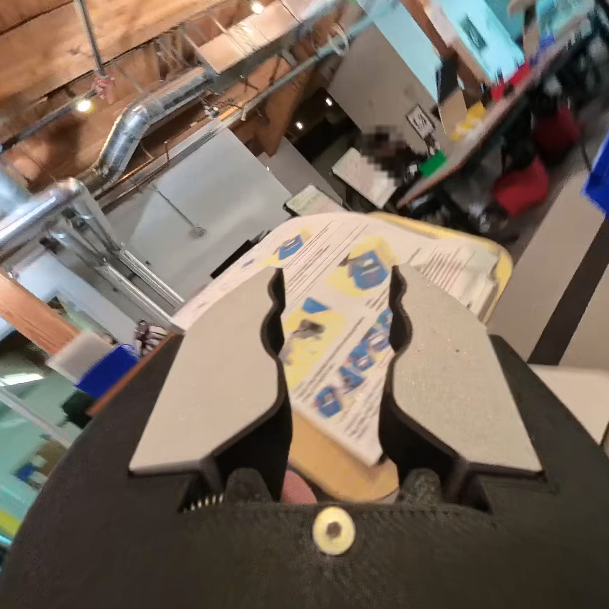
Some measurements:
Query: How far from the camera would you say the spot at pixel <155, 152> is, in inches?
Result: 152.2
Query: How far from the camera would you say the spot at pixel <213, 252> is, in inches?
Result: 178.6
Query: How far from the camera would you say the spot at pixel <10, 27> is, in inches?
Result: 97.5
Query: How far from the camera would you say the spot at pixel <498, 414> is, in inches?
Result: 2.6
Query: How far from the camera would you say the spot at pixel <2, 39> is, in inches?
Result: 96.4
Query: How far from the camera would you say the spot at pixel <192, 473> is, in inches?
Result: 2.5
